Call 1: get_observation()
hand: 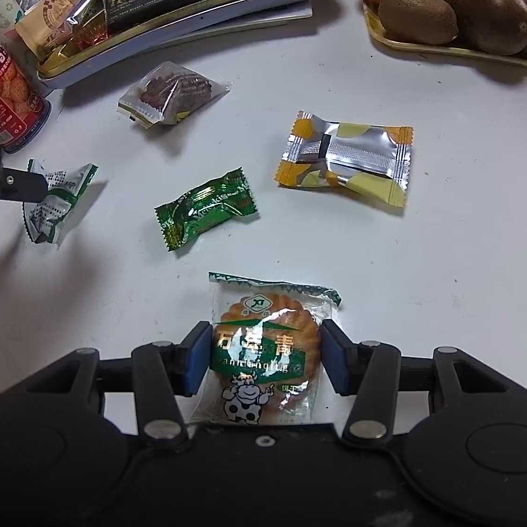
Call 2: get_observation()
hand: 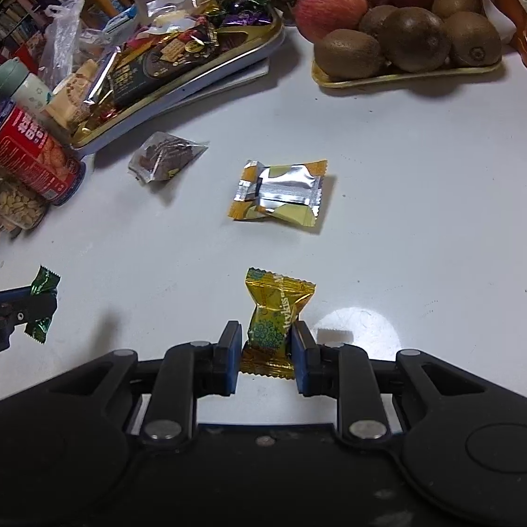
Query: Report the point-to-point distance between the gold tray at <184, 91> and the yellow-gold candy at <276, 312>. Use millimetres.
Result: 302
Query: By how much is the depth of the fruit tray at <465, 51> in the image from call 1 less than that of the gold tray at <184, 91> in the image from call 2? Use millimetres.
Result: 137
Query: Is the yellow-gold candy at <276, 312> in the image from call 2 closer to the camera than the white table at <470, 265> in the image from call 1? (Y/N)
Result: Y
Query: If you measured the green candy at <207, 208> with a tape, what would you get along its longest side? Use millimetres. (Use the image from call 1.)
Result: 59
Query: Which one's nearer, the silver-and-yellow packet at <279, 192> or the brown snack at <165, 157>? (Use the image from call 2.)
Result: silver-and-yellow packet
